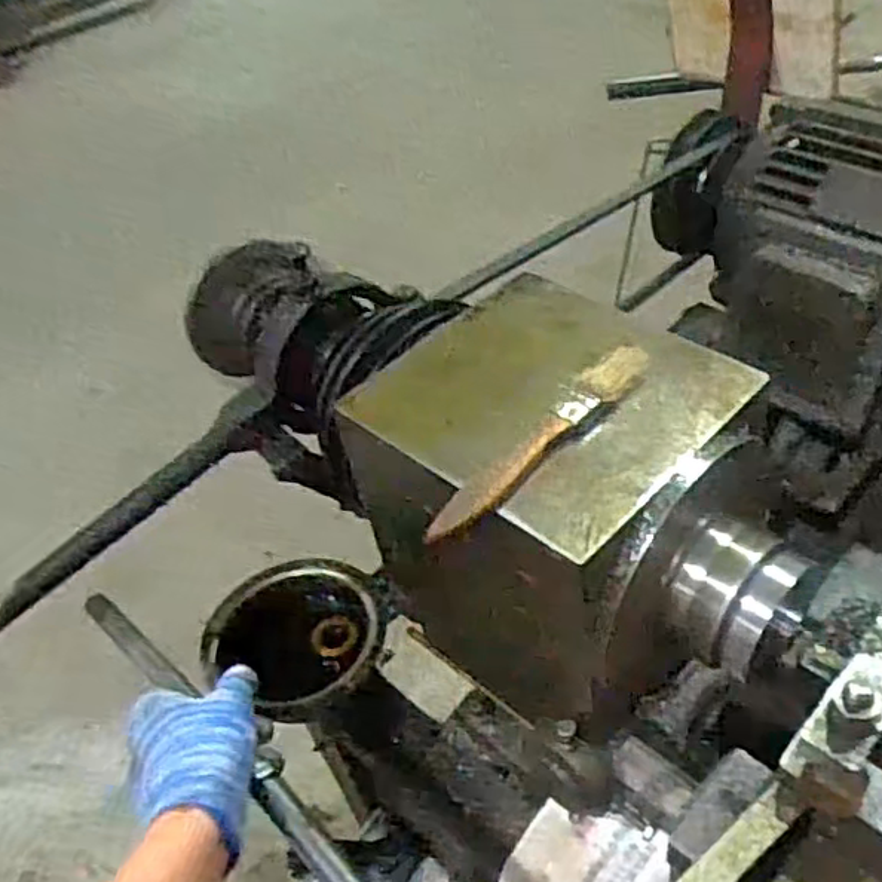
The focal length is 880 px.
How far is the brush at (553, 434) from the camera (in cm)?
42.3
